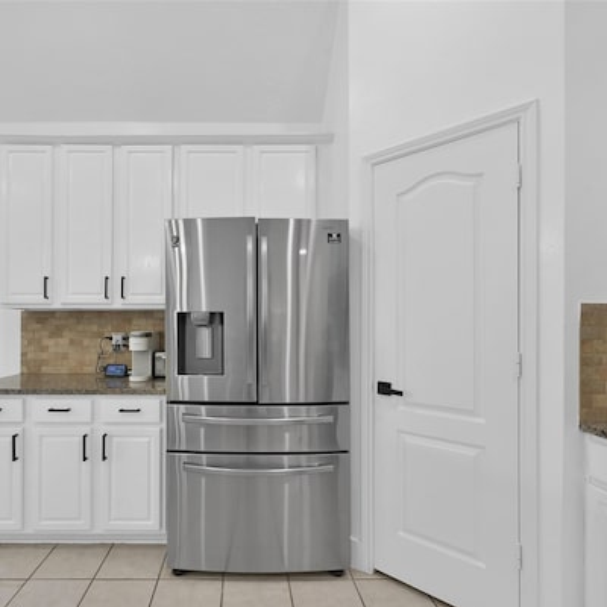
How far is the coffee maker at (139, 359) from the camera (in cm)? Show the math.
Edge pixels: (141, 330), (141, 382)
Real size ≈ 33.1 cm
Apparent size = 382 - 330 = 52 px
Focal length ≈ 550 px
Depth = focal length × real size / apparent size = 550 × 33.1 / 52 = 350.1 cm
